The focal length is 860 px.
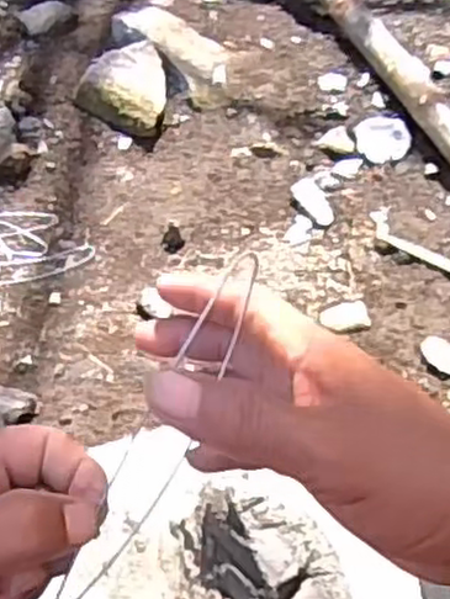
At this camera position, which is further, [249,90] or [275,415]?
[249,90]

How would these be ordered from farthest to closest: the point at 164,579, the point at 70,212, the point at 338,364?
the point at 70,212 > the point at 164,579 > the point at 338,364

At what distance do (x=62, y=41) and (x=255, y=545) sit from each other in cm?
87.1

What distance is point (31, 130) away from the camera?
116.6 cm

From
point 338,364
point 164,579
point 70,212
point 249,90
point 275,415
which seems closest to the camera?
point 275,415

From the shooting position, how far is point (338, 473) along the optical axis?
0.923 ft

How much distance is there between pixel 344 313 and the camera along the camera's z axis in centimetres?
102.3

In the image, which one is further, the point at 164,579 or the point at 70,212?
the point at 70,212

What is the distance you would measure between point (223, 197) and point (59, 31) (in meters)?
0.40

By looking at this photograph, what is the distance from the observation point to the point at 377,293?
1.04 m

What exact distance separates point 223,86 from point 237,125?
0.07 meters

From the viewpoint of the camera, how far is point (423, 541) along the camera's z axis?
0.945 feet

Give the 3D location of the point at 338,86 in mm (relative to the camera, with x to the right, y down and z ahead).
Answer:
(162, -307, 1279)

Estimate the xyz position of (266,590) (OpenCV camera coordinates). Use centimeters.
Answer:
(3.3, 23.4, 68.4)

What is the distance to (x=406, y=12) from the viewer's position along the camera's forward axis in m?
1.43

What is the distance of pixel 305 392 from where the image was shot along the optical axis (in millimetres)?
316

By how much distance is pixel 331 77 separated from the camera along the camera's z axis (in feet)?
4.25

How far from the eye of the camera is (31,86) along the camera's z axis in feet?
3.99

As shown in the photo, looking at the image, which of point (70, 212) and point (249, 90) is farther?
point (249, 90)

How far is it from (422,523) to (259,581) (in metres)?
0.43

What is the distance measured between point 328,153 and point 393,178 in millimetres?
93

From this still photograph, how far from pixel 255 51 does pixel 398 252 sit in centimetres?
44.8

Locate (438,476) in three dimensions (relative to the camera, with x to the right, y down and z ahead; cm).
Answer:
(6.9, 5.8, 28.4)
